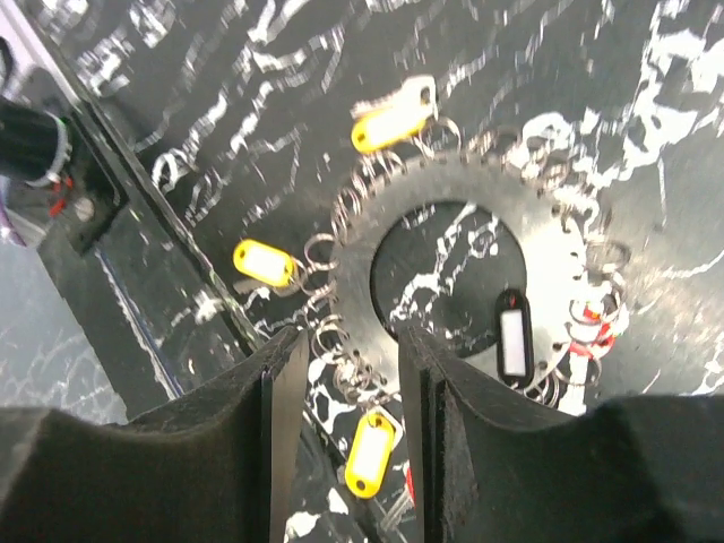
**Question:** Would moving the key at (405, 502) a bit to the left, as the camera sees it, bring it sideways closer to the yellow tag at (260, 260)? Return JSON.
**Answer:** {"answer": "yes"}

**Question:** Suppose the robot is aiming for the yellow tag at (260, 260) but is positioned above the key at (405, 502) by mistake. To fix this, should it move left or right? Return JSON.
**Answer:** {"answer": "left"}

